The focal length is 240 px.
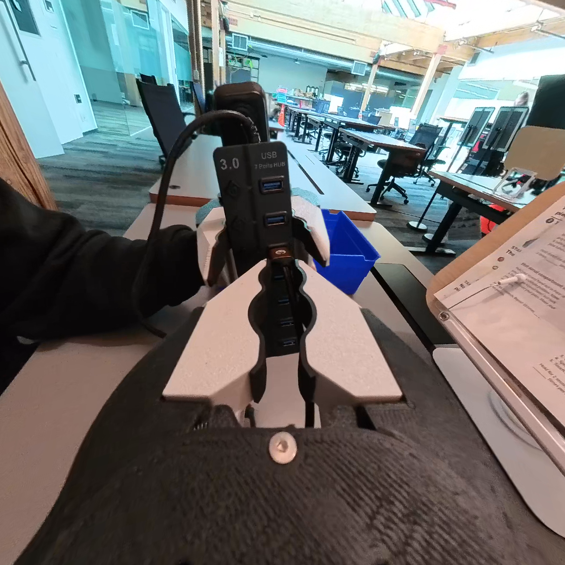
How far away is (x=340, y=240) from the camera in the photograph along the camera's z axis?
57.7cm

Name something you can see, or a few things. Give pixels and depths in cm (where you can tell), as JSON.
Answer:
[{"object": "thin black USB cable", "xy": [292, 302]}, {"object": "blue bin", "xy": [345, 244], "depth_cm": 55.2}, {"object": "grey table", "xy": [76, 382], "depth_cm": 28.4}, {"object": "hub", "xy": [253, 189], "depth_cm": 15.2}]

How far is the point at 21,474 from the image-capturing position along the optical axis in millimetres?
216

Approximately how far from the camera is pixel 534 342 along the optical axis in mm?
247

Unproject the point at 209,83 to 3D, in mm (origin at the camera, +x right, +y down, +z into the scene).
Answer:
(-1421, -3885, 4626)

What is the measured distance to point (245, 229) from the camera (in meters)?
0.163

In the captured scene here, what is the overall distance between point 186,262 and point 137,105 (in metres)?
6.372

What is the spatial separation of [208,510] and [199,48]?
18.604 ft

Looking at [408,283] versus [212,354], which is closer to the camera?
[212,354]

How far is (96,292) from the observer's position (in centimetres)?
30.0

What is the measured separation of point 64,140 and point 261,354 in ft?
17.059

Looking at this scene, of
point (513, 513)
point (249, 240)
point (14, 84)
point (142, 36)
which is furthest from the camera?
point (142, 36)

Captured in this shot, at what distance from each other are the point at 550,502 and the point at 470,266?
272 mm

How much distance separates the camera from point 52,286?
295 mm

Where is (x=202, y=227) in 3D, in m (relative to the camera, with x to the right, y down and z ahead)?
(-0.056, -0.039, 0.168)

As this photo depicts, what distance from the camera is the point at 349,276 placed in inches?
18.01

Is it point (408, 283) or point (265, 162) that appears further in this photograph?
point (408, 283)

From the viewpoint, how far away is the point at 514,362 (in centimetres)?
25.0
